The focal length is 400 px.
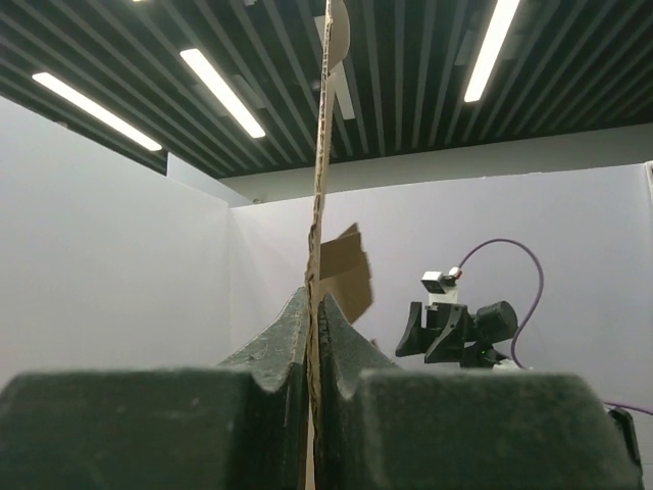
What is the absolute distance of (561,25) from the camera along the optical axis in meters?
2.317

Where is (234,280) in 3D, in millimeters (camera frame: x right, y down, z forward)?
(-227, 87, 1072)

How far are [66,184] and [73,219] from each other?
0.188ft

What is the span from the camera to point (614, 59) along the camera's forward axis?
2.635 meters

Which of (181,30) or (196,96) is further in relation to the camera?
(196,96)

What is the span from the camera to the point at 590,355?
0.862 m

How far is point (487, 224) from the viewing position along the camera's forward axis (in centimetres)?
93.2

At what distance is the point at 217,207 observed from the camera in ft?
3.506

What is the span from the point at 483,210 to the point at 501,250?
3.99 inches

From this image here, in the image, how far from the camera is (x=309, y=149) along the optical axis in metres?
3.754

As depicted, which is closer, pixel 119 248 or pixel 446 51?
pixel 119 248

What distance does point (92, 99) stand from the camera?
2.701m

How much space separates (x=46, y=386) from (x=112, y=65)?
2845 millimetres

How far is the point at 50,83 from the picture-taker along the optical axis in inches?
97.21

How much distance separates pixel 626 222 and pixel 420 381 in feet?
3.598

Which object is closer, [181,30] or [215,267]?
[215,267]

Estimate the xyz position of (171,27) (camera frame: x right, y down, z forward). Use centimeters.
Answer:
(-78.5, -117.6, 211.1)

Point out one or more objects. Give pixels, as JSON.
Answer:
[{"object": "paper box", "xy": [321, 153]}]
